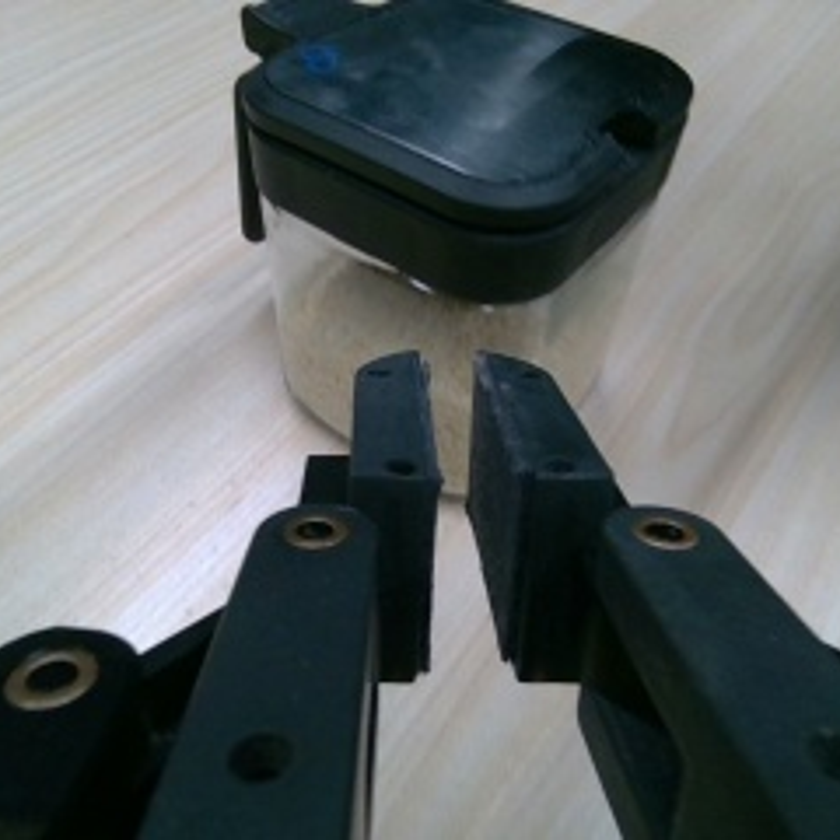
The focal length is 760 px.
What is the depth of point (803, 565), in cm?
18.3
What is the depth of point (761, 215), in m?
0.28
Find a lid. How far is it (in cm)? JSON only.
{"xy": [460, 127], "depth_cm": 13.7}
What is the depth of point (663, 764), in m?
0.07
